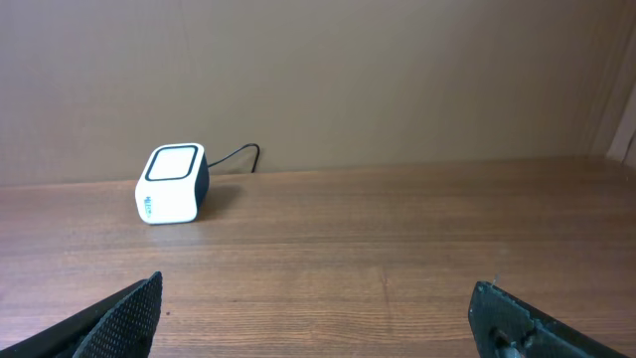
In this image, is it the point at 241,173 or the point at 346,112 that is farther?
the point at 241,173

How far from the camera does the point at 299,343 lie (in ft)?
0.949

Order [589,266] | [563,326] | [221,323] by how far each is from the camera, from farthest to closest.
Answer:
[589,266], [221,323], [563,326]

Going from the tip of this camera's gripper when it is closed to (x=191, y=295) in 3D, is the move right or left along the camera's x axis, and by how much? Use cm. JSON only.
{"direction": "left", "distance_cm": 13.5}

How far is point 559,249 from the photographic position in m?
0.381

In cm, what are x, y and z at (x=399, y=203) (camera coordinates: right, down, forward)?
(13.1, 3.9, 49.9)

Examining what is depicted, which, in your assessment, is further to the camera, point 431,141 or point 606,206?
point 431,141

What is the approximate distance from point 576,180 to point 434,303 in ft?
1.309

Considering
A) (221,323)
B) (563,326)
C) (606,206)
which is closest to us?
(563,326)

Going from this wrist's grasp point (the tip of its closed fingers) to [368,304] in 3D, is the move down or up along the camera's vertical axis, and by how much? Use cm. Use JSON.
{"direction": "down", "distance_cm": 9.3}

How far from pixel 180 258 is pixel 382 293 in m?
0.255

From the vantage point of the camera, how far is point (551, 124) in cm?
59.4

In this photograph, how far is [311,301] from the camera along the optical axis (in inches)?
13.11

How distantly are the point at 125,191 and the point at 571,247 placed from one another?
70.3 cm

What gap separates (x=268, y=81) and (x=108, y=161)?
368 mm

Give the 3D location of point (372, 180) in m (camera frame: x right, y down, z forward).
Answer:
(0.102, 0.005, 0.577)

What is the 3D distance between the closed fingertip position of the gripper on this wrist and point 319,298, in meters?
0.259

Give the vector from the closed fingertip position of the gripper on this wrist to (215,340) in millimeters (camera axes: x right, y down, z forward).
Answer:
(-93, 117, 203)

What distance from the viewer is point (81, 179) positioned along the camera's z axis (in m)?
0.664

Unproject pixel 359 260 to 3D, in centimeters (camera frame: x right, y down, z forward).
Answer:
(5.3, 9.8, 38.6)

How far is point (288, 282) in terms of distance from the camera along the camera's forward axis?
359 mm

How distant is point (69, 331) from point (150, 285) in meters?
0.027

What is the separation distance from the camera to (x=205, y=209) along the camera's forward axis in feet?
1.709

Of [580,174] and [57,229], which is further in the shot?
[580,174]

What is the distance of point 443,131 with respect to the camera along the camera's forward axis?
60.5 cm

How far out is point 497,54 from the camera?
0.543 meters

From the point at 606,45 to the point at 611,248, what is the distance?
14.44 inches
